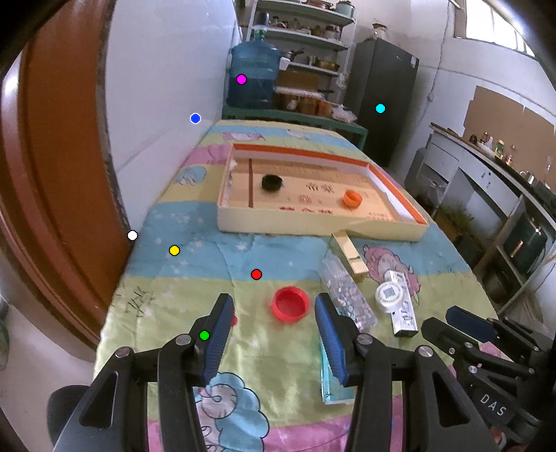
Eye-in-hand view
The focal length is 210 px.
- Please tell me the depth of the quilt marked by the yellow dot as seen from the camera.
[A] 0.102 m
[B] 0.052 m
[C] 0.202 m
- [C] 0.202 m
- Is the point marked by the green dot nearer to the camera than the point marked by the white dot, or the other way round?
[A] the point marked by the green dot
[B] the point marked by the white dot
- [A] the point marked by the green dot
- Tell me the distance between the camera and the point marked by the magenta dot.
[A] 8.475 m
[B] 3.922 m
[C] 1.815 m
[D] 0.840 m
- [D] 0.840 m
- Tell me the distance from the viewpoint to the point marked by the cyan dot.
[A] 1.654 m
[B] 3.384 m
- [A] 1.654 m
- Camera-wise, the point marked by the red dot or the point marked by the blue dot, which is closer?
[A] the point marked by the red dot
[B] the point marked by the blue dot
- [A] the point marked by the red dot
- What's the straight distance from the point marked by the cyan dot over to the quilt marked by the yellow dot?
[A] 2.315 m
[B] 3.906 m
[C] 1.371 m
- [A] 2.315 m
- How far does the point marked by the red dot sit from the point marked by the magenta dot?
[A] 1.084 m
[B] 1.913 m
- [A] 1.084 m
